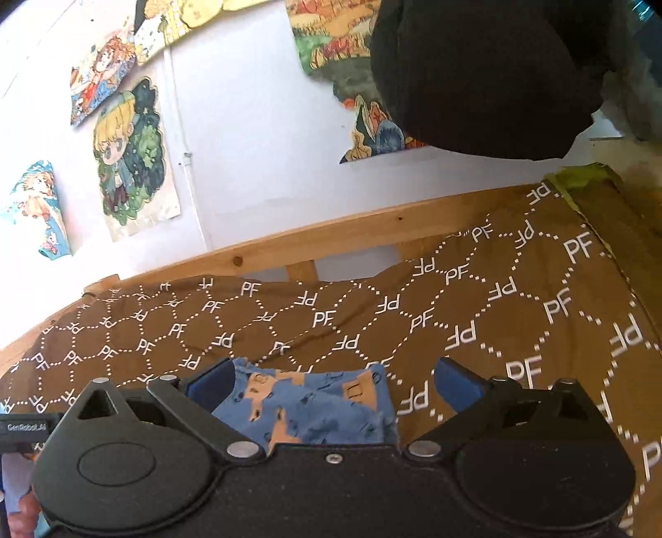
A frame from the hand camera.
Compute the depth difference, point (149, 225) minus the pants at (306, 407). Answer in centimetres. roughly 34.0 cm
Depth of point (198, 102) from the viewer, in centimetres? roughly 49.4 cm
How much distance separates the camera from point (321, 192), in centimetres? roughly 52.4 cm
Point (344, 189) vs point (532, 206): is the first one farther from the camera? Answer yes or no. yes
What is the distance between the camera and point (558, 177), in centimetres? roughly 28.8 cm
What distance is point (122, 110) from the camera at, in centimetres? roughly 51.4 cm
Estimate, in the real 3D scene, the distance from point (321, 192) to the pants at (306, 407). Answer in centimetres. roughly 37.9 cm
